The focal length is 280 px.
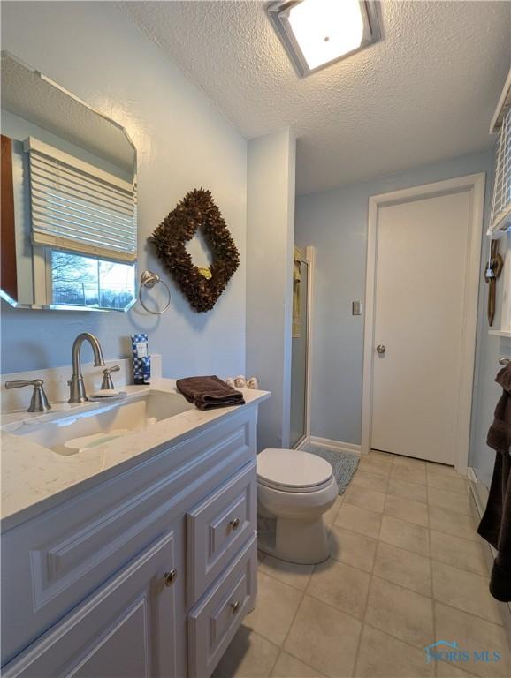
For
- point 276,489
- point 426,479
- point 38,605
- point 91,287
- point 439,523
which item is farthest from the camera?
point 426,479

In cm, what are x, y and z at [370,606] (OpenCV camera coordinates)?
(48, 111, 116)

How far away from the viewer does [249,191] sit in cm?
181

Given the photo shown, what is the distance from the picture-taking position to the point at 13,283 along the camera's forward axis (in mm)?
812

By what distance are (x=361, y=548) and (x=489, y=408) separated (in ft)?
3.77

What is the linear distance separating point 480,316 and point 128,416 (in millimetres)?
2332

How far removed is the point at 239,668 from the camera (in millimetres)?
959

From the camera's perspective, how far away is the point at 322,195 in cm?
250

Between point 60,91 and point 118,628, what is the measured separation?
1458 mm

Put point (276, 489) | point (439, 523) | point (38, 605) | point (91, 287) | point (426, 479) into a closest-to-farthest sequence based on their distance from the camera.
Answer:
point (38, 605) < point (91, 287) < point (276, 489) < point (439, 523) < point (426, 479)

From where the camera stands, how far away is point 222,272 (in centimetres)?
156

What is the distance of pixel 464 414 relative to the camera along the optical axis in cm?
211

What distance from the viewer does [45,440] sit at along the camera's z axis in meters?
0.79

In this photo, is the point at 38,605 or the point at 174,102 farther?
the point at 174,102

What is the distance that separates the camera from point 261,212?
1.77m

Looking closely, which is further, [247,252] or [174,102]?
[247,252]

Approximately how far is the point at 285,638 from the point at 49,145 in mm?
1903

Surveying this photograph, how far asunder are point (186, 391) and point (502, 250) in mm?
1911

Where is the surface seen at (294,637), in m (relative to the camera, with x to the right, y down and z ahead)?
(0.15, 1.12, 1.05)

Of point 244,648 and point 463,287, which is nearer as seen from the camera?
point 244,648

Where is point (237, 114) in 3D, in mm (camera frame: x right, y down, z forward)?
(-103, -1277, 1592)

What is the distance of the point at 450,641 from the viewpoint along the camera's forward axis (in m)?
1.04

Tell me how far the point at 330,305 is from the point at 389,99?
55.8 inches
